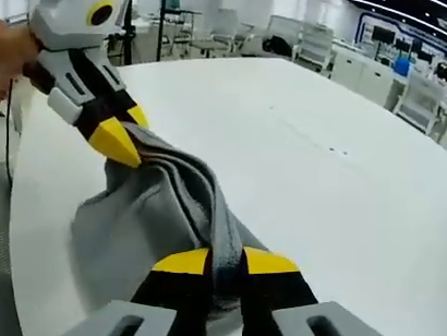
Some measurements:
Q: What's the z-distance of pixel (238, 121) from the camera?
A: 507 mm
Q: Let me know the depth of pixel (142, 129).
A: 200 mm
Q: Depth reading at pixel (252, 85)?
A: 712 mm
Q: Depth reading at pixel (403, 47)?
A: 3867 mm
